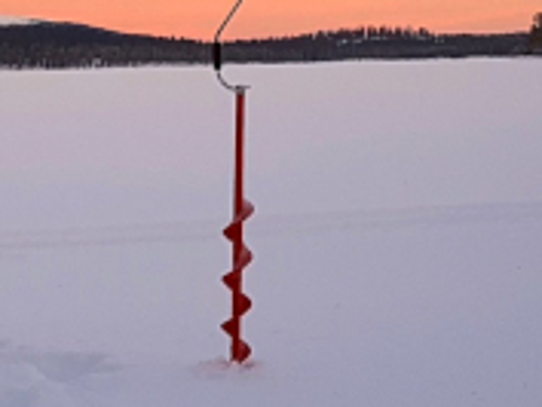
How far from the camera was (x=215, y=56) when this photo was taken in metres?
3.85

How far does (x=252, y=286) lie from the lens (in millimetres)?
5733

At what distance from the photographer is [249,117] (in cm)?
1885

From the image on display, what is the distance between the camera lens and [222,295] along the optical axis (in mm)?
5434

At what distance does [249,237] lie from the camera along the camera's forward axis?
24.4 feet

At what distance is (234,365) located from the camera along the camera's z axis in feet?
13.1
